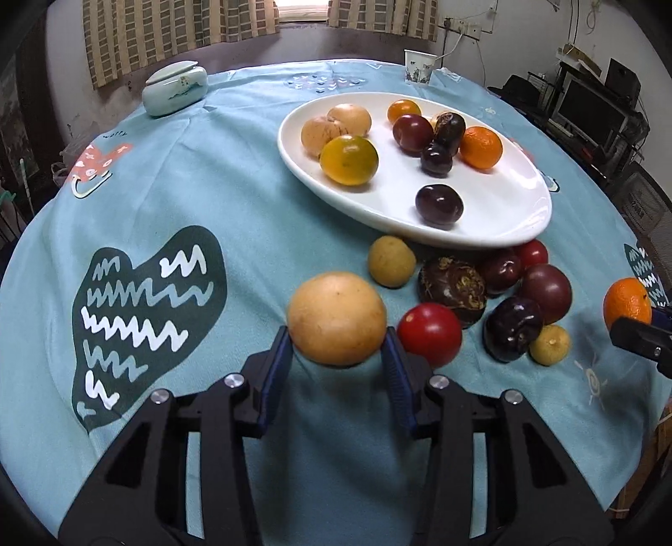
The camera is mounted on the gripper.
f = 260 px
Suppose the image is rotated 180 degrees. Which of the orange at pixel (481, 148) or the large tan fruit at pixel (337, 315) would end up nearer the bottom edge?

the orange

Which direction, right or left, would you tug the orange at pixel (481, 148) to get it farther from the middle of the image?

right

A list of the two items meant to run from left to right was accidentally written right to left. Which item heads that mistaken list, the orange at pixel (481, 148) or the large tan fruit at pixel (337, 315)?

the orange

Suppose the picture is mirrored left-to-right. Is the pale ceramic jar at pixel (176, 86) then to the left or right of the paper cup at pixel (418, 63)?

right

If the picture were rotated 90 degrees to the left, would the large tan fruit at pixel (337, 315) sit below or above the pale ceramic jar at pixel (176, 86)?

above

